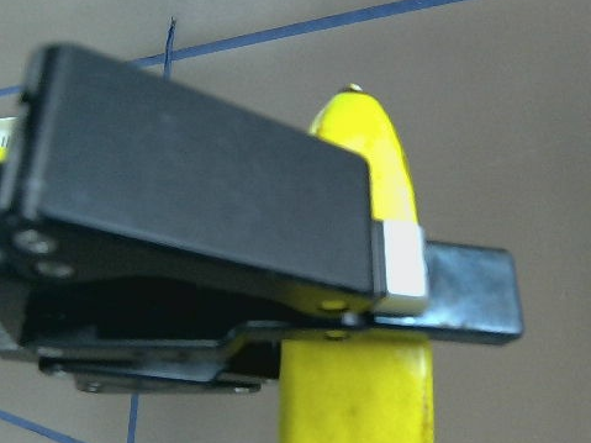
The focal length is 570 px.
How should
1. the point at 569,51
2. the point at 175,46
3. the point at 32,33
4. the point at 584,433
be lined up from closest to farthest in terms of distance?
the point at 584,433
the point at 569,51
the point at 175,46
the point at 32,33

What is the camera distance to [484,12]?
0.390m

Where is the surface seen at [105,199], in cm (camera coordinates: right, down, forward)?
(-2.6, -0.3, 7.7)

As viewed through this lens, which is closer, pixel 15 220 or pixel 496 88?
pixel 15 220

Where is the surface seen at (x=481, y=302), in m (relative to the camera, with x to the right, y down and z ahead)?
(0.040, 0.017, 0.121)

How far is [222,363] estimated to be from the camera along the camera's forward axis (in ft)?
0.478

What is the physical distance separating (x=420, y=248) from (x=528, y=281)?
0.273m

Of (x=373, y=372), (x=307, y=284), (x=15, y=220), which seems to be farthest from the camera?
(x=373, y=372)

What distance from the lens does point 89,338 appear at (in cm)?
11.6

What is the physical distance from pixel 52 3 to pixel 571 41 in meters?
0.606

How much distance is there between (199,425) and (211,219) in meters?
0.450

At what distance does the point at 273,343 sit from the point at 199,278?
6.8 centimetres

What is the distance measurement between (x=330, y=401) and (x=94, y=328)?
5.2 cm

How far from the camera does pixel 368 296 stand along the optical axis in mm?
100

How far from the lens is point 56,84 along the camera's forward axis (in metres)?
0.079

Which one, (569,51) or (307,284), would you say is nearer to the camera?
(307,284)

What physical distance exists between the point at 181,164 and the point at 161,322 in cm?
4.2

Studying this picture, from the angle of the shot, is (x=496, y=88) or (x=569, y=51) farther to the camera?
(x=496, y=88)

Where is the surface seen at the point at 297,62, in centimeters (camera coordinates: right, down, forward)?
(0.2, -13.2, 47.6)

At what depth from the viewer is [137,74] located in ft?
0.282

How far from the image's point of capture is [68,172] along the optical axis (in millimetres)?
76

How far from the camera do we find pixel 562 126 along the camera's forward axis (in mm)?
353

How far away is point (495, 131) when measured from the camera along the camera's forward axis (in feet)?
1.234
